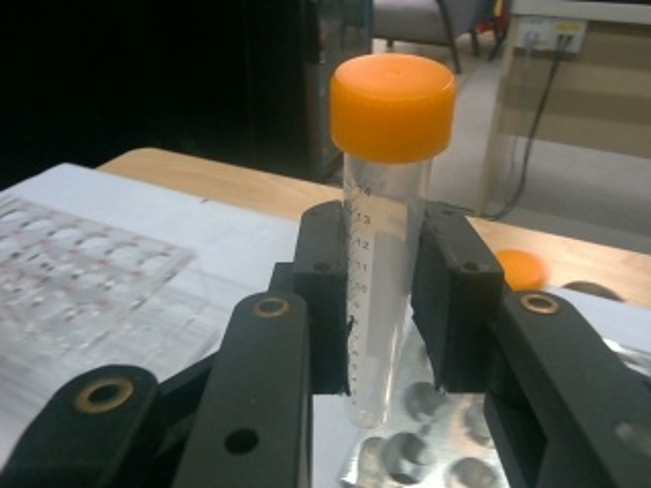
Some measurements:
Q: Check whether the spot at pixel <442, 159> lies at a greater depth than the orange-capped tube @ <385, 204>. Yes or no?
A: yes
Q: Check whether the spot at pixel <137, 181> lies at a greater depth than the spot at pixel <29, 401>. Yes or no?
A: yes
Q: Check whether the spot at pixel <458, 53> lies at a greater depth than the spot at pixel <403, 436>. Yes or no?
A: yes
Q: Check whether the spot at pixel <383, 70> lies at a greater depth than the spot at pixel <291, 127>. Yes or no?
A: no
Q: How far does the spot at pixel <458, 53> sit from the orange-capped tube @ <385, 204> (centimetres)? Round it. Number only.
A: 384
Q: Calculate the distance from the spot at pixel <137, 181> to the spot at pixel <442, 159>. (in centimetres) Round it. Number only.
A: 175
